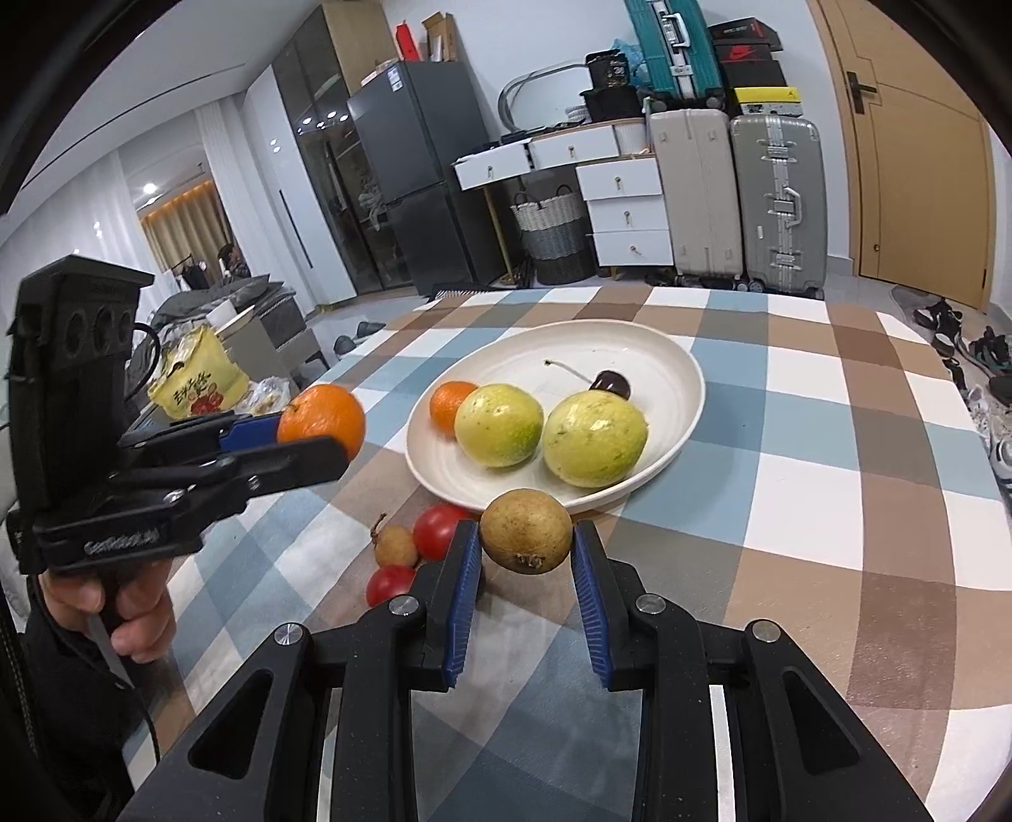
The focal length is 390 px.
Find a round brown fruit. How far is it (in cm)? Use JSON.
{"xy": [527, 530], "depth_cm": 11.2}
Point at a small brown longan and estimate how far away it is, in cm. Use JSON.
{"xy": [396, 547], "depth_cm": 18.7}
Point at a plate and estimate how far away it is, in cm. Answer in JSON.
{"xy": [690, 374], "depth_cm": 23.1}
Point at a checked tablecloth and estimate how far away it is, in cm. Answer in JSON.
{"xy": [823, 494], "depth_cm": 16.0}
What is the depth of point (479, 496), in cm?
22.4
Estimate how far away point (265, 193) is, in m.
2.380
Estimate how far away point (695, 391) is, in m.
0.217
